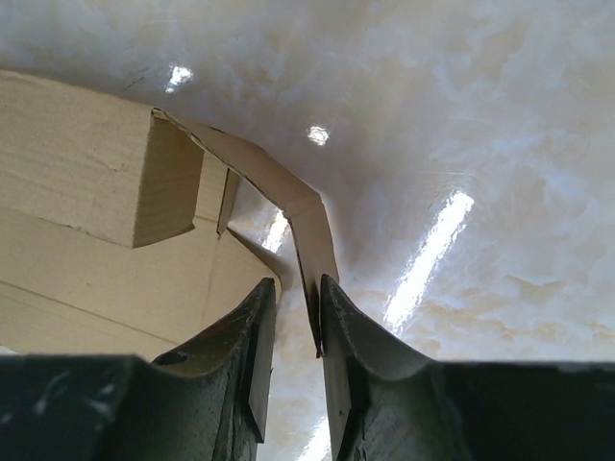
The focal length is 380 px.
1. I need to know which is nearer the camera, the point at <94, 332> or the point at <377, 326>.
point at <377, 326>
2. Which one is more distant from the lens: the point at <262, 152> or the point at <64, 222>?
point at <262, 152>
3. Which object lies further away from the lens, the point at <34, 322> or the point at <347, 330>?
point at <34, 322>
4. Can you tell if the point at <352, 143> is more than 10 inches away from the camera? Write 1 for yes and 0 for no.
0
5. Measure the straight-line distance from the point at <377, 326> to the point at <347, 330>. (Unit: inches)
0.4
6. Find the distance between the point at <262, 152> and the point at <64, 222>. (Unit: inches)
4.0
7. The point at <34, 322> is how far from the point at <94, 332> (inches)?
2.0
